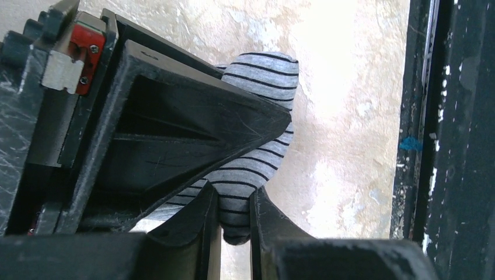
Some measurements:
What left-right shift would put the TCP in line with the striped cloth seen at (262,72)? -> right 1.3 cm
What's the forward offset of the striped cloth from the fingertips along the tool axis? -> roughly 2.2 cm
